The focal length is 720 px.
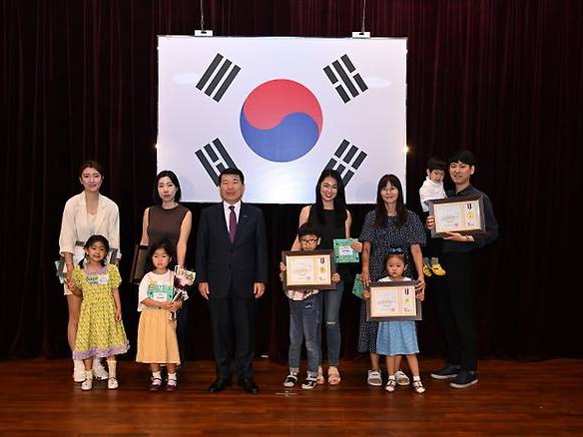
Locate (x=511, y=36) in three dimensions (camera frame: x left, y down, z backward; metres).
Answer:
(-1.75, -1.45, -5.74)

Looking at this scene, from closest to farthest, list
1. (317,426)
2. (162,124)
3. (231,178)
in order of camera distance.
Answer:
1. (317,426)
2. (231,178)
3. (162,124)

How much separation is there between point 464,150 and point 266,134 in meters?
1.49

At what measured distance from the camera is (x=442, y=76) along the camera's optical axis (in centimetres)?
573

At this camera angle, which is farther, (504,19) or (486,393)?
(504,19)

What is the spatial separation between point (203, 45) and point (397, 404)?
2.99 meters

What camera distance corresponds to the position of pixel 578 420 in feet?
13.4

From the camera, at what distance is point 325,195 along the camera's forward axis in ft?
15.9

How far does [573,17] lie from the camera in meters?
5.76

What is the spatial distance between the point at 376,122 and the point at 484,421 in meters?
2.42

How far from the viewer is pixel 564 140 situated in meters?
5.79

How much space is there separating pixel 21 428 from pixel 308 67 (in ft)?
10.7

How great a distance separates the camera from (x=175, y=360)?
460 cm

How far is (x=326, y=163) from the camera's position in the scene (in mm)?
5508

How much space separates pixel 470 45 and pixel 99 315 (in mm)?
3510

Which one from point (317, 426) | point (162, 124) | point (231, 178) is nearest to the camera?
point (317, 426)

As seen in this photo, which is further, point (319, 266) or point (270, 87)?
point (270, 87)

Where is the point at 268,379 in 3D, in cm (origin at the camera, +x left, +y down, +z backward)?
(16, 112, -501)

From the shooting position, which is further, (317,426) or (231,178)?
(231,178)

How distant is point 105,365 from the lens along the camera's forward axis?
203 inches

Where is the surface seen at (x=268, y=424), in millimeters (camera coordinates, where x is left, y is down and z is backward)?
(129, 1129, -3932)

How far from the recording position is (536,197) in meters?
5.75

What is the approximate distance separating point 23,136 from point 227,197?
1979 mm
